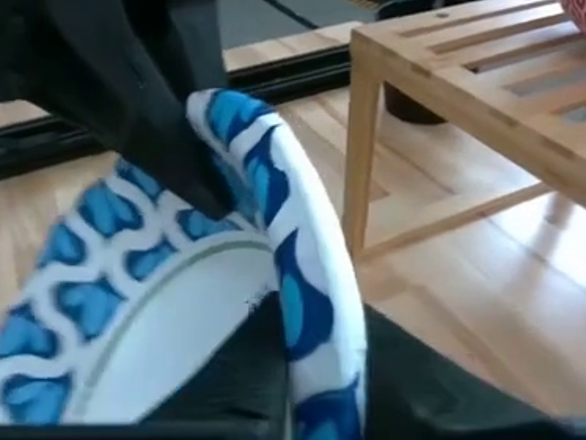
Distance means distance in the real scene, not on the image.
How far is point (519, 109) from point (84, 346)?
182 millimetres

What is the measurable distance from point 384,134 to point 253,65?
20.3 cm

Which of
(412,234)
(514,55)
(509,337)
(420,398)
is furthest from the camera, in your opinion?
(412,234)

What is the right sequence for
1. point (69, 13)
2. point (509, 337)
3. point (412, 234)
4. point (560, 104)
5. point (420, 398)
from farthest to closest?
point (412, 234)
point (509, 337)
point (560, 104)
point (69, 13)
point (420, 398)

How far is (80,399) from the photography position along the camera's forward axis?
162 mm

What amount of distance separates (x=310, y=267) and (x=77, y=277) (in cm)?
11.2

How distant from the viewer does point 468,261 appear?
1.267 feet

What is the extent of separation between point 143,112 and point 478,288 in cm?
29.9

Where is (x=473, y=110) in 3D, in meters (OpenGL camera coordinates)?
(0.074, 0.045, -0.213)

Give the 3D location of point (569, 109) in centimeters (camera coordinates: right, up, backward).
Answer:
(10.9, 4.3, -20.6)

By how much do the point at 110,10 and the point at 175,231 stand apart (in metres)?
0.07

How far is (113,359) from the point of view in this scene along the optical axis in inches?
6.50

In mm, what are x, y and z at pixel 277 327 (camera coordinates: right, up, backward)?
(-3, -18, -86)

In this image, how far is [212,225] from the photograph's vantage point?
15.7 cm

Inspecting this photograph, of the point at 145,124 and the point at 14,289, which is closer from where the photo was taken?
the point at 145,124

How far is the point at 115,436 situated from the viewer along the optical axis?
0.113ft

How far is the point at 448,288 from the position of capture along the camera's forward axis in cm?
36.5

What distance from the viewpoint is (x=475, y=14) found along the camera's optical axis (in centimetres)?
29.0

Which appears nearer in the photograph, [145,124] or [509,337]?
[145,124]

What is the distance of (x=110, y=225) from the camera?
0.553 feet

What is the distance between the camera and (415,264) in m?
0.39

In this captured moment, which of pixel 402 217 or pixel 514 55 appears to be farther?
pixel 402 217
